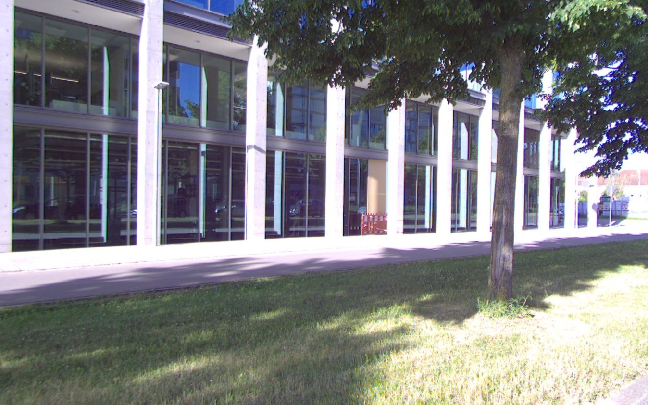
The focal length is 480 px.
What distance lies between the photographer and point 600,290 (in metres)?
7.89

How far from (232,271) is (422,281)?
12.5ft

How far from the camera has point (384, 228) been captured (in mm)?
22957

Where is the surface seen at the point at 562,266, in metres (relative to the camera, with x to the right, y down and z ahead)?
(5.55, 1.43, 11.18)

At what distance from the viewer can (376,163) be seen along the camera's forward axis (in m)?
23.1

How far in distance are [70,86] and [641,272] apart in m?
24.9

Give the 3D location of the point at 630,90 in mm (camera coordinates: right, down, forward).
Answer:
(8098, -2860, 12683)

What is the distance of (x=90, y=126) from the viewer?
1453cm

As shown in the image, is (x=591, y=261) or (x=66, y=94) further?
(x=66, y=94)

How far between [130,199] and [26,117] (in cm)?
370

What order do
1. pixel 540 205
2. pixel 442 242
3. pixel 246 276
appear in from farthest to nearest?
pixel 540 205
pixel 442 242
pixel 246 276

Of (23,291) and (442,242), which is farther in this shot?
(442,242)

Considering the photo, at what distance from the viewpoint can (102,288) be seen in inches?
305

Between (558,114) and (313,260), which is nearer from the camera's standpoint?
(313,260)

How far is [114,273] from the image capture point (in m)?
9.15

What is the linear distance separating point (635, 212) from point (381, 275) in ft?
175

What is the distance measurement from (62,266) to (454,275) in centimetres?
796

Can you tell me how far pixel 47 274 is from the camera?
8817mm

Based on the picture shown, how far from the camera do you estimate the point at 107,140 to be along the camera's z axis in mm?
16479

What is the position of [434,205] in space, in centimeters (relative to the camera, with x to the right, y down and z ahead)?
(668, 17, 2881)

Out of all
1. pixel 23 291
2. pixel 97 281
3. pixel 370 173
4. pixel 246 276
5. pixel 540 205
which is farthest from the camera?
pixel 540 205

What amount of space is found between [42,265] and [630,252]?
1594 centimetres

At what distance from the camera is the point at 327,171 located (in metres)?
19.0
